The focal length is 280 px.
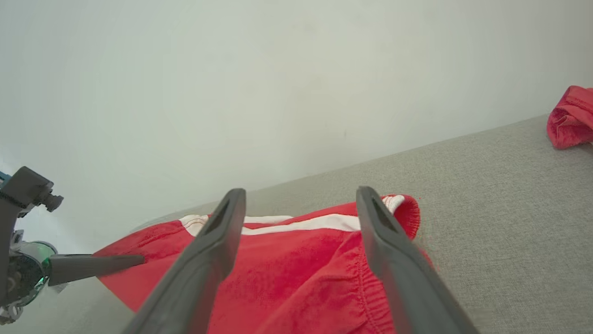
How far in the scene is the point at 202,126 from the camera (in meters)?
0.721

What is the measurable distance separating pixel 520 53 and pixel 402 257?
0.604 meters

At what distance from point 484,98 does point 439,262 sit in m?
0.456

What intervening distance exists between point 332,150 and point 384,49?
9.27 inches

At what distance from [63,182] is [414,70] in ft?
3.712

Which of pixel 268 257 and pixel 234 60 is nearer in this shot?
pixel 268 257

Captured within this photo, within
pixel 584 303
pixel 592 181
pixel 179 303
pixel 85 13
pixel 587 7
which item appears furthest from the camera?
pixel 85 13

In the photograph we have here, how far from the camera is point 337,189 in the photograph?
1.292ft

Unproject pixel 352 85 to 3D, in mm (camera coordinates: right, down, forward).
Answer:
(117, -169, 586)

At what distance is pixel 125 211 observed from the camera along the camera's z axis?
36.95 inches

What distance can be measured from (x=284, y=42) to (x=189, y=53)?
224 mm

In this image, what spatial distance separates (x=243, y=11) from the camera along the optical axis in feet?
1.915

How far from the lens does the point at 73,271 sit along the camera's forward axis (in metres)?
0.274

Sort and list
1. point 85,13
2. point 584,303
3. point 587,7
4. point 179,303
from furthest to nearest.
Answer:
1. point 85,13
2. point 587,7
3. point 584,303
4. point 179,303

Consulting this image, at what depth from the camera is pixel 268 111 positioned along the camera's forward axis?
2.160 feet

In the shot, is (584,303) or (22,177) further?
(22,177)

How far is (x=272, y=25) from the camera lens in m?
0.579

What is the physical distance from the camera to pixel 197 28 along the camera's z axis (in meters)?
0.623

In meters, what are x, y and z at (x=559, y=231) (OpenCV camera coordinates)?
(0.202, 0.049, 0.194)

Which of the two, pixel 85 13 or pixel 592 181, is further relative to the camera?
pixel 85 13

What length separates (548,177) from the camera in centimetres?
24.8

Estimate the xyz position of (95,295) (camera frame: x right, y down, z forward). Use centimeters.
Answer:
(-30.4, 19.3, 41.3)

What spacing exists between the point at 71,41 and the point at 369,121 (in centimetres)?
75.6
